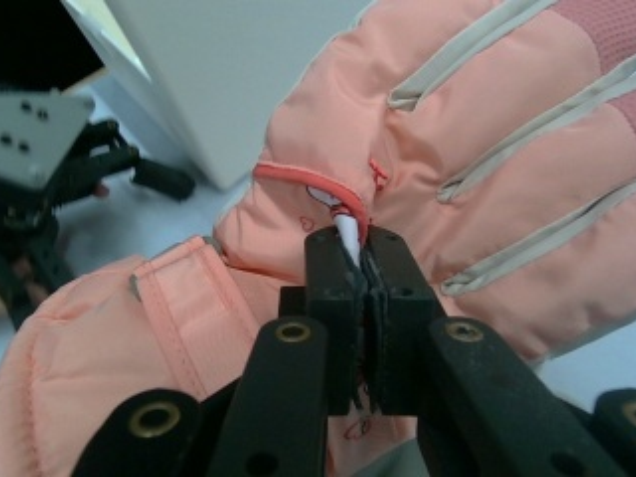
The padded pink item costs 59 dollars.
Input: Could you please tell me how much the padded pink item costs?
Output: 59 dollars
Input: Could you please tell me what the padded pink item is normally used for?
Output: It is worn on the hand to keep it warm and protected.
Input: depth check: the pink glove at pixel (x=489, y=158) vs the point at (x=422, y=315), which is farther
Output: The pink glove at pixel (x=489, y=158).
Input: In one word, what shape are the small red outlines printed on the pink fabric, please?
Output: Heart
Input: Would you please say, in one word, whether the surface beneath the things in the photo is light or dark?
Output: Light
